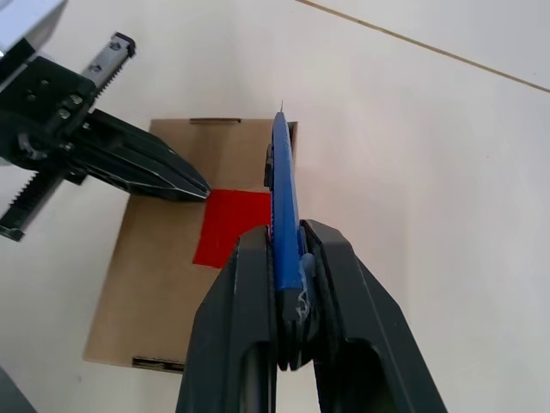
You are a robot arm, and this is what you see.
Can you tell me whether point 259,295 or point 424,261 is closer to the camera?
point 259,295
Depth-wise, point 306,221 or point 31,49: which comes first?
point 306,221
Estimate the camera's range to point 259,232. (in mm) Just the number.
85
What depth would a depth sensor at the camera report for point 282,280, in mm? Just the number.
68
Give me the range from the camera to point 194,232. (in mm) Just the number.
173
In the actual world, point 282,280 is how far from point 306,221, in mm? Just the number.
25
